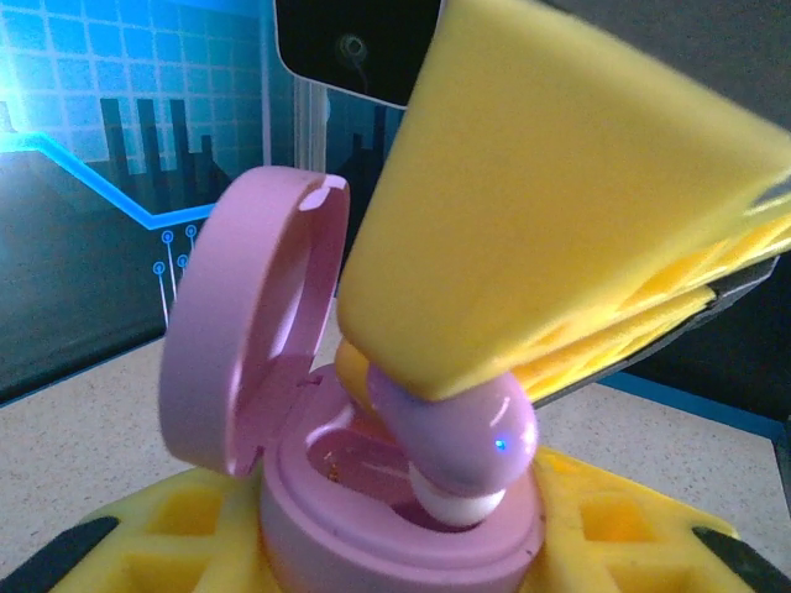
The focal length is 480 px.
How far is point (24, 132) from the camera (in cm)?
46.9
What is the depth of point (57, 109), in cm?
48.9
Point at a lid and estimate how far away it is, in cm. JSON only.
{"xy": [249, 318], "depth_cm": 4.9}
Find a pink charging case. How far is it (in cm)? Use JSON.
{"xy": [361, 534], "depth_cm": 5.1}
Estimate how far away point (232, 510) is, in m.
0.06
